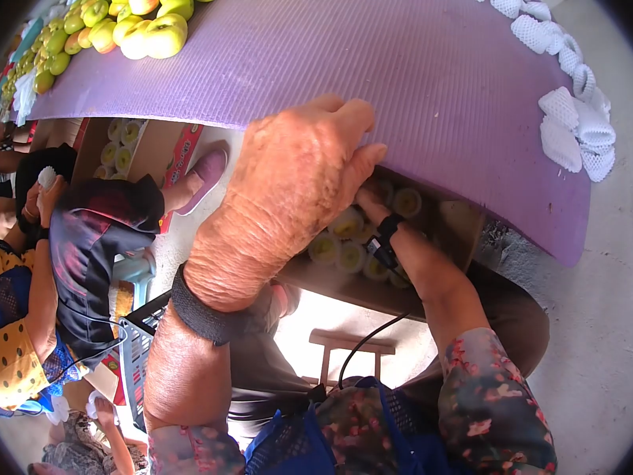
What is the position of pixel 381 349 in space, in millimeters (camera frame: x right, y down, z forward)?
(193, 329, 647)

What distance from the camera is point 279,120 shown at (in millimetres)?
118

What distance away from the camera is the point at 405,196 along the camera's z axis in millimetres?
580

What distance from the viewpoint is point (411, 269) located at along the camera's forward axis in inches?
13.50

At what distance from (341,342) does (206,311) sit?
60.4 centimetres

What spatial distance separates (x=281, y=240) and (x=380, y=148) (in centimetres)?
9.3

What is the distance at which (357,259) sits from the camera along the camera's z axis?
0.59 metres

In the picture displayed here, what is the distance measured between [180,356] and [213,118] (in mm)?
226

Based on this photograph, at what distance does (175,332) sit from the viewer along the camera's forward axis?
134 mm

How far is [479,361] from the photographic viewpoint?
0.17 m

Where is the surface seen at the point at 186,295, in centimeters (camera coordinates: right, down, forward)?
(-7.9, 3.5, 12.9)

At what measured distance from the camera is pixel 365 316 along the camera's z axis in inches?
26.71

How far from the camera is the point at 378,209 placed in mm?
429

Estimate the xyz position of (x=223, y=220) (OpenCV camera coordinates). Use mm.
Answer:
(-53, -10, 130)

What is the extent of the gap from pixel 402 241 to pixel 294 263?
1.019ft

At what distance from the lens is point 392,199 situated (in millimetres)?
583
